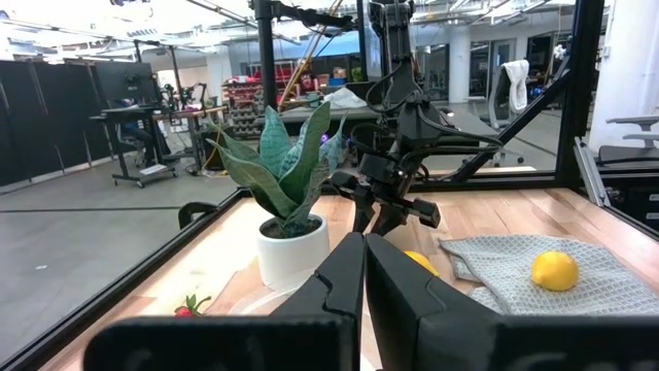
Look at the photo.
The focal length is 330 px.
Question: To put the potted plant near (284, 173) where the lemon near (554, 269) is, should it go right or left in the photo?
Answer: Right.

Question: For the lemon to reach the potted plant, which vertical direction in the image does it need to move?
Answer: Up.

